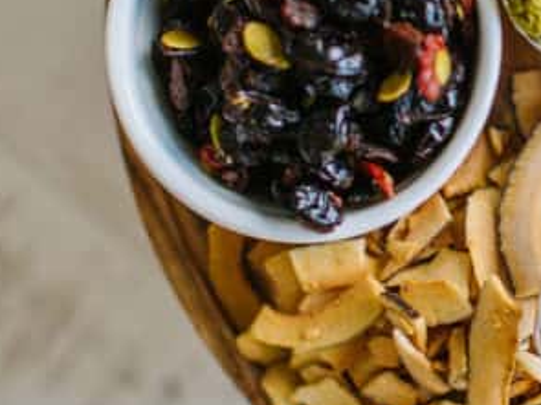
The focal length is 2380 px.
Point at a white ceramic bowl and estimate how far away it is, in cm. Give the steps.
Location: (151, 99)
Edges: (107, 37), (497, 85)
Size in pixels = √((497 - 107)² + (85 - 37)²) = 393 px
Physical size ≈ 10.1 cm
Distance from the camera = focal length · physical size / size in pixels = 2380 · 10.1 / 393 = 61.2 cm
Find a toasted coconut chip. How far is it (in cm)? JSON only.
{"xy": [492, 363], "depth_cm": 63.9}
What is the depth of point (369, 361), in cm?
65.2
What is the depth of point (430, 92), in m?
0.596
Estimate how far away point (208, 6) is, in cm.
61.4
